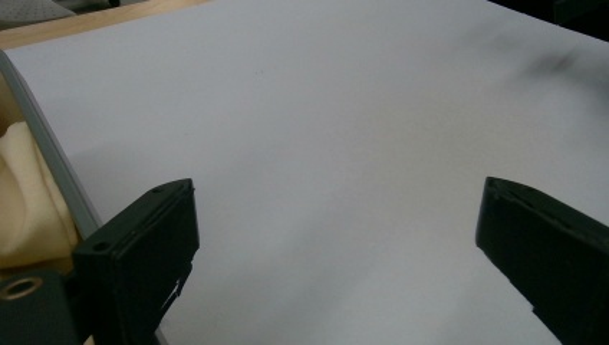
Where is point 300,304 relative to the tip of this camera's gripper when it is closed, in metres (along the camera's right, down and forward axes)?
(-0.012, 0.065, 0.058)

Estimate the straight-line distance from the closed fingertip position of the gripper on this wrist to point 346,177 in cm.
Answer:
12.2

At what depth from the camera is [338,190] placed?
225 millimetres

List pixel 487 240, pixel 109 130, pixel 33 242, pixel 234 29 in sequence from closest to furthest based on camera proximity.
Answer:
pixel 487 240, pixel 33 242, pixel 109 130, pixel 234 29

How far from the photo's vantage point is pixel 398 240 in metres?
0.201

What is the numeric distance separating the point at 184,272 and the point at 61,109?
0.259 meters

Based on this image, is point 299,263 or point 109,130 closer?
point 299,263

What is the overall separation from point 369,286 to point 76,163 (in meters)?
0.219

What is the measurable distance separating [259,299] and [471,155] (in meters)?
0.205

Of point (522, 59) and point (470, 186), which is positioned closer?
point (470, 186)

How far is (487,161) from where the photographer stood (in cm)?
25.7

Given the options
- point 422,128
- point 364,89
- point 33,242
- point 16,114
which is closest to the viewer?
point 33,242

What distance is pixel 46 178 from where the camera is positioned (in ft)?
0.435

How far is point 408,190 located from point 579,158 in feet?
0.546

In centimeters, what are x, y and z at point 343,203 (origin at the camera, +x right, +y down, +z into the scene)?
(2.7, 2.1, 21.8)

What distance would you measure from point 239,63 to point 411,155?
19.7 cm

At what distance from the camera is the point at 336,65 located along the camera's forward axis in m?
0.337

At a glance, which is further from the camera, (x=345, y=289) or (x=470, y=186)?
(x=470, y=186)

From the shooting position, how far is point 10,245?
0.403 feet

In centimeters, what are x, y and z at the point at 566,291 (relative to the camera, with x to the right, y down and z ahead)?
(5.5, 2.5, 6.5)

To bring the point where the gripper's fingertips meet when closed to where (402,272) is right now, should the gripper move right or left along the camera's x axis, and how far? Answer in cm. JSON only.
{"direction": "right", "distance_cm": 5.0}

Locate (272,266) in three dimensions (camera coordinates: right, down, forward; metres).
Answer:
(-0.019, 0.055, 0.184)

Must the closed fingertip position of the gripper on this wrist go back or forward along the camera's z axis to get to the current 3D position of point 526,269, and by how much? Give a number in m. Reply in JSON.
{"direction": "back", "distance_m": 0.039}

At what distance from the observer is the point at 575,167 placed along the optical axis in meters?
0.259

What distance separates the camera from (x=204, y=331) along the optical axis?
0.521 feet

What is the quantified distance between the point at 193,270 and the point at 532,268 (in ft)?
0.531

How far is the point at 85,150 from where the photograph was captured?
0.760ft
